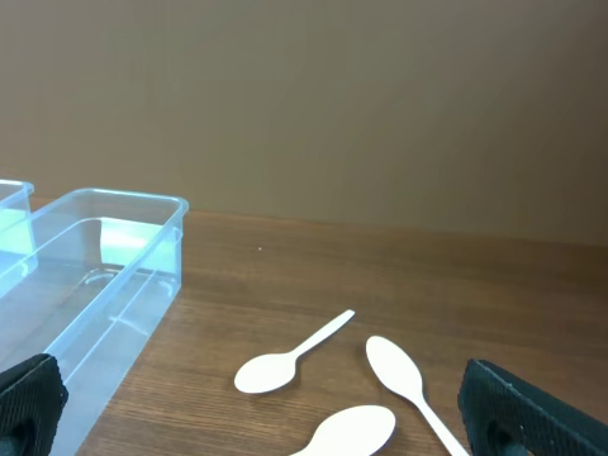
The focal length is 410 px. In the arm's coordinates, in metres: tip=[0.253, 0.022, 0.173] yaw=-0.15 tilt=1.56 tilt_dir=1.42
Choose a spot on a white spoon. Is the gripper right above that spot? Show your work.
White spoon: pixel (266, 373)
Going straight down, the gripper lands: below the picture
Offset right in the picture ≈ 0.012 m
Offset up in the picture ≈ 0.184 m
Picture right, in the arm's axes = (cos(yaw), sin(yaw)) = (cos(-0.15), sin(-0.15)) = (0.989, -0.149)
Picture up, in the arm's axes = (-sin(yaw), cos(yaw)) = (0.149, 0.989)
Move = offset right × picture right + offset up × picture up = 0.012 × (0.989, -0.149) + 0.184 × (0.149, 0.989) = (0.039, 0.180) m
Goal = tip + move = (0.253, 0.022) + (0.039, 0.180) = (0.292, 0.202) m
Length of the move = √(0.039² + 0.180²) = 0.184 m
Lined up (within 0.02 m)? 0.184 ≥ 0.02, so no
